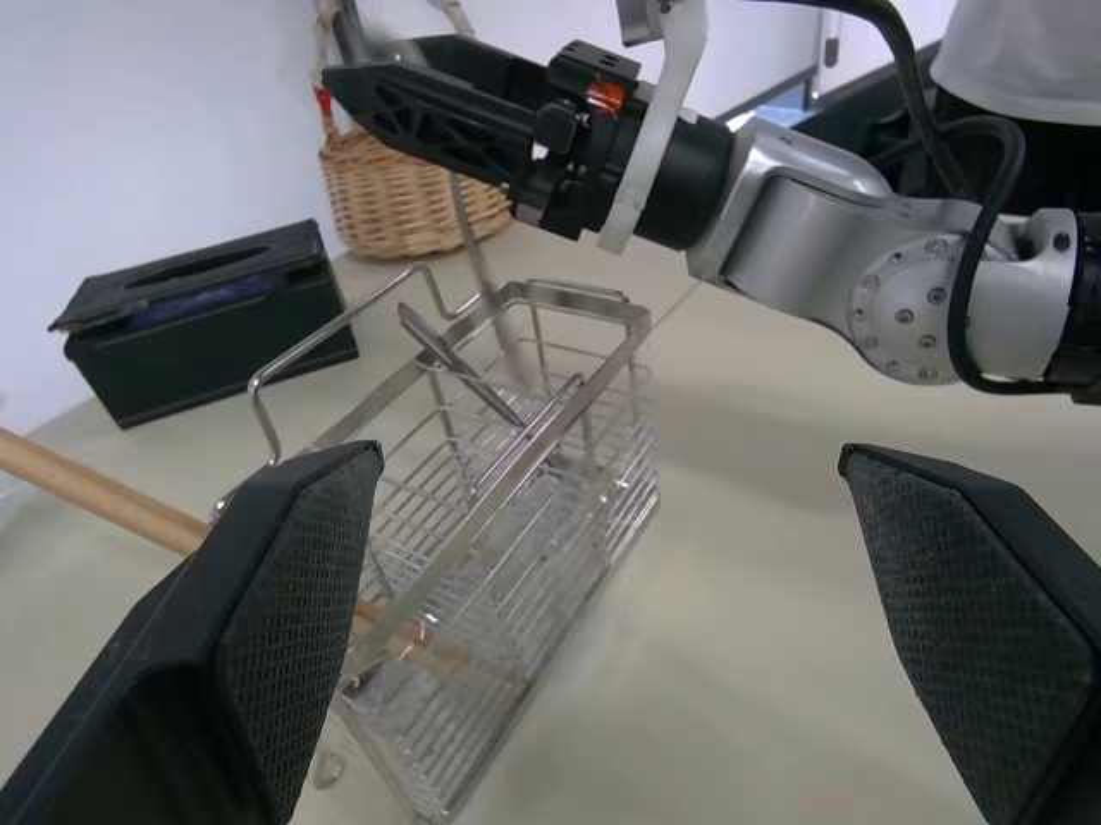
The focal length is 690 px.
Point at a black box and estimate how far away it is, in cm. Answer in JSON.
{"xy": [188, 336], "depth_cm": 50.8}
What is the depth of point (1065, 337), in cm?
21.7
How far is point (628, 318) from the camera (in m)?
0.288
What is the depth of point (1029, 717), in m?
0.063
